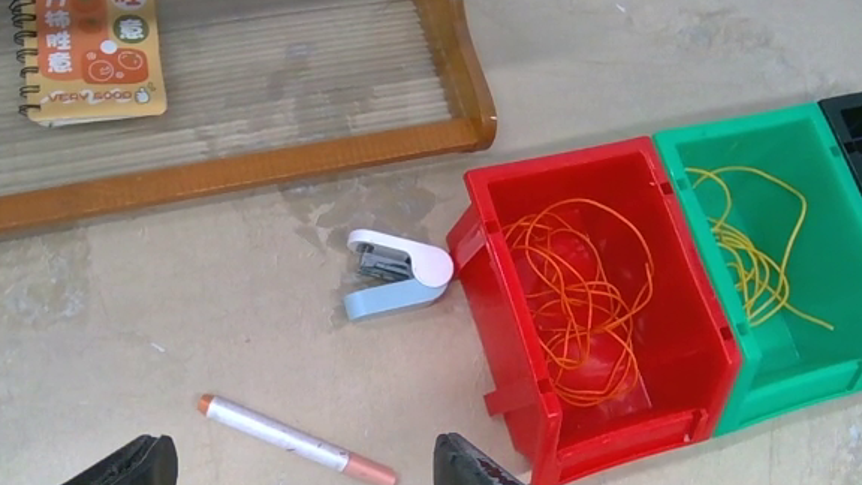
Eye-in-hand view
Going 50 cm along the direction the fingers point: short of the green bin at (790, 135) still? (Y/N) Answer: N
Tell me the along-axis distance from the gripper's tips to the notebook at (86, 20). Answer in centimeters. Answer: Something like 33.3 cm.
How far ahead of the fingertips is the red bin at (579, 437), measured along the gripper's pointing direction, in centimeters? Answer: Close to 12.4 cm.
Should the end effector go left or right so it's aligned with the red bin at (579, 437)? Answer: Right, as far as I can tell.
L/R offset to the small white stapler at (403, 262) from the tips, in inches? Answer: For the small white stapler at (403, 262): 1.9 in right.
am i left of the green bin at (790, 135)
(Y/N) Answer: Y
